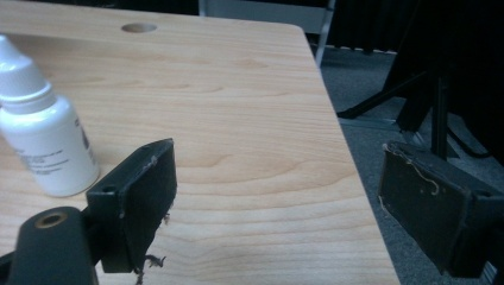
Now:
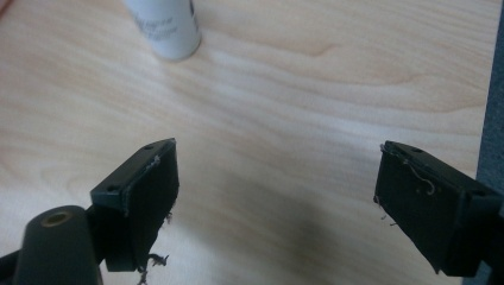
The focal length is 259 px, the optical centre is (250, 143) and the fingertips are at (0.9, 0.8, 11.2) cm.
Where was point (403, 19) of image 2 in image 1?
[275, 130]
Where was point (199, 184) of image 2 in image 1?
out of view
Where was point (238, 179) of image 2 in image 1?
out of view
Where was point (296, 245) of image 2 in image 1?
out of view
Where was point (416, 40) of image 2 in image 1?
[289, 141]
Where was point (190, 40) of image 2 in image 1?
[85, 173]
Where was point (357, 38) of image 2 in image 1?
[243, 148]
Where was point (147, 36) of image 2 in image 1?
[35, 173]
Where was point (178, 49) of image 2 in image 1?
[71, 182]
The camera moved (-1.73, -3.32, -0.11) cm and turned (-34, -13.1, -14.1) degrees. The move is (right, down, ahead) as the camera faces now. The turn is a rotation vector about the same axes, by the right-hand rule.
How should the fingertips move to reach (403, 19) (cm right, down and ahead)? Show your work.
Same point in image 1: (275, 130)
Lens distortion: small
Without the rotation = (275, 130) rotated by (34, 13.1, 14.1) degrees = (379, -38)
Parallax in y = -38 - 19 = -57 px
Pixels from centre = -38 - 143 = -181 px
Depth = (focal length · move down - pixels from centre · move ahead) / parallax = (259 · (-3.32) - (-181) · (-0.11)) / (-57) = (-859.88 - 19.91) / (-57) = -879.79 / (-57) = 15.4 cm
Right of the camera ≈ 9.2 cm
Down from the camera ≈ -7.5 cm
From the fingertips = (right, down, depth) - fingertips = (9.2, -7.5, 15.4) - (0.9, 0.8, 11.2) = (8.3, -8.3, 4.2) cm
Between the fingers? no
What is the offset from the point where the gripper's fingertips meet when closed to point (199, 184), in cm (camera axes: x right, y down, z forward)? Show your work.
Same point in image 1: out of view, so can't triangulate
Depth by eye ≈ 13.2 cm
Right of the camera = (x - centre x) · depth / focal length = (199 - 250) · 13.2 / 259 = -2.6 cm
Down from the camera = (y - centre y) · depth / focal length = (184 - 143) · 13.2 / 259 = 2.1 cm
From the fingertips = (right, down, depth) - fingertips = (-2.6, 2.1, 13.2) - (0.9, 0.8, 11.2) = (-3.5, 1.3, 2.0) cm
Between the fingers? no
